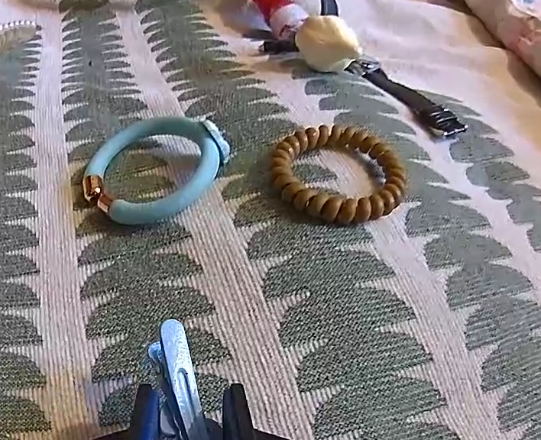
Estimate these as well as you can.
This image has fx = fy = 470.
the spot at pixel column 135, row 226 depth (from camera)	18.5 cm.
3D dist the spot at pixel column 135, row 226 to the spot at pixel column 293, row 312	7.4 cm.
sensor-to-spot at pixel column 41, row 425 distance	12.6 cm.
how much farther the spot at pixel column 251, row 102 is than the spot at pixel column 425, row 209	4.1 cm.
